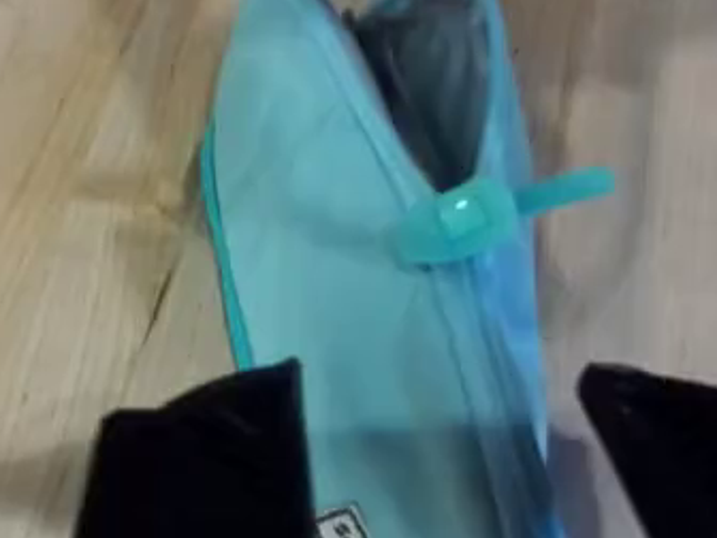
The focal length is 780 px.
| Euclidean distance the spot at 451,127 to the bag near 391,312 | 7.0 centimetres. |
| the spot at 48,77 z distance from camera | 30.6 centimetres. |
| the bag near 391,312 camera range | 21.0 centimetres. |
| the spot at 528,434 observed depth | 19.2 centimetres. |
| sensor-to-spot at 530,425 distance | 19.3 centimetres. |
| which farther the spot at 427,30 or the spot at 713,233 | The spot at 713,233. |
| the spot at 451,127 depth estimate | 24.9 centimetres. |
